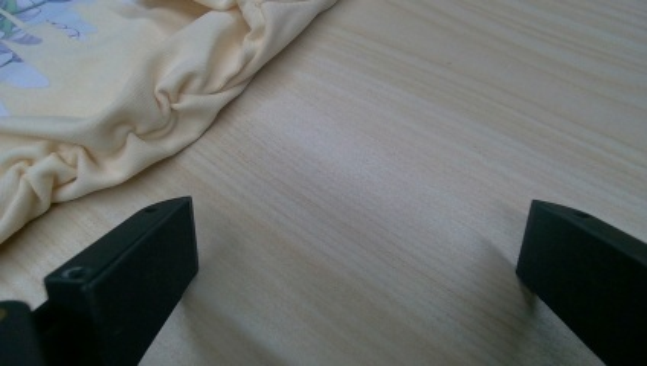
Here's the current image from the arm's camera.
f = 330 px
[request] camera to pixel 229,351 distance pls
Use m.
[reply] 0.088 m
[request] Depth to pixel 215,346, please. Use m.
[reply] 0.088 m
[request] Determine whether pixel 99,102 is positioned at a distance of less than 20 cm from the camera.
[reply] yes
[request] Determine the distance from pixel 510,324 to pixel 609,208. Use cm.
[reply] 5.3 cm
